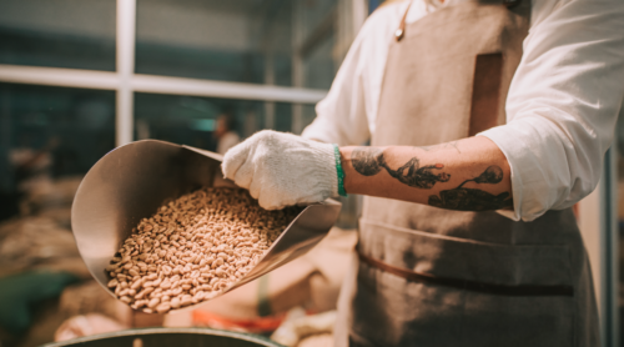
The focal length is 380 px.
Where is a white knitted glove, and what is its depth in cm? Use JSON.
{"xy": [282, 169], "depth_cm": 45.1}
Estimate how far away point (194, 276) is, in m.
0.439
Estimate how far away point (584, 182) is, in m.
0.430
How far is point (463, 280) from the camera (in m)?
0.525
